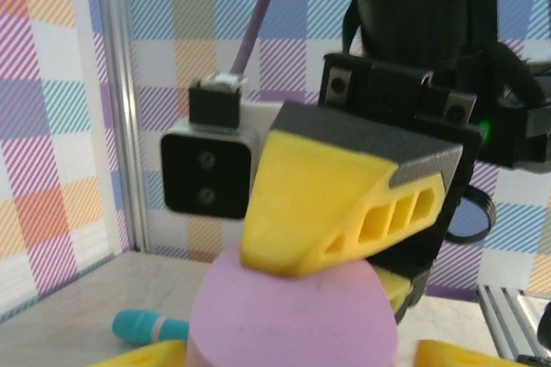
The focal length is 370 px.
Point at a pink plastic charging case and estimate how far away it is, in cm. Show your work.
Pixel: (291, 357)
Edges: (187, 345), (394, 364)
Size in the image = √((394 − 187)² + (364 − 345)²) = 208 px
Physical size ≈ 3.7 cm
Distance = focal length × physical size / size in the image = 370 × 3.7 / 208 = 6.6 cm
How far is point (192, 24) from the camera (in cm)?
69.8
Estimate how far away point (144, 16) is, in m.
0.715
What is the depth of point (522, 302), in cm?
64.1
